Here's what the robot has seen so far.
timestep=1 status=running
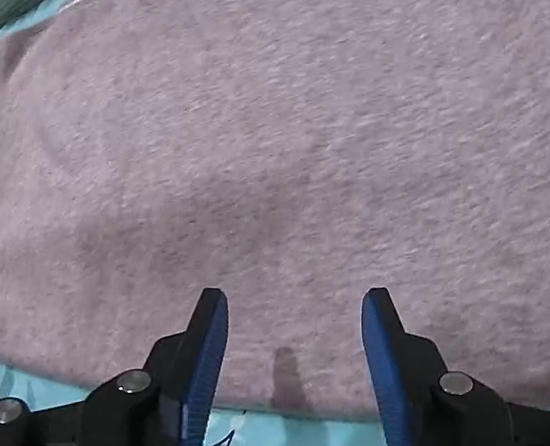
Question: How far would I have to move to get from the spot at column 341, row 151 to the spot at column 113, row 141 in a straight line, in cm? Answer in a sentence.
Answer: That's roughly 14.1 cm.

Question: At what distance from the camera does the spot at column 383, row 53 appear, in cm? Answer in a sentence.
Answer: That's 16.4 cm.

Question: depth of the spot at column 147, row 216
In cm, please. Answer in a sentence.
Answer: It's 20.7 cm away.

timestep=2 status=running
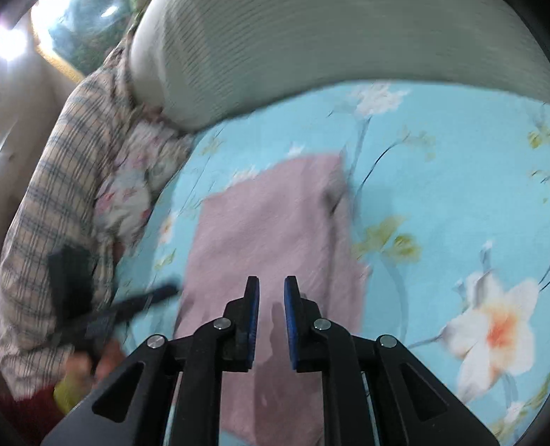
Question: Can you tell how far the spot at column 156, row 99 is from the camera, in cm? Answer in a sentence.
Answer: I'd say 44.6 cm.

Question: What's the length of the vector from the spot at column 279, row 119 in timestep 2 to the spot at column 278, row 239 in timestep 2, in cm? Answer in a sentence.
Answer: I get 23.2 cm.

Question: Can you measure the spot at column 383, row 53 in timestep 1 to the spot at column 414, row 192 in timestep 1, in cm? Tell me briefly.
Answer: Roughly 6.1 cm in a straight line.

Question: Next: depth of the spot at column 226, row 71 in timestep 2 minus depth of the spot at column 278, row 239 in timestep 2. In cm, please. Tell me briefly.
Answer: By about 11.1 cm.

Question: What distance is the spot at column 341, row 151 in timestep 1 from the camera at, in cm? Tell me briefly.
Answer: Depth: 16.4 cm.

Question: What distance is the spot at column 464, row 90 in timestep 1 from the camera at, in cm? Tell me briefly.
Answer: Close to 14.3 cm.

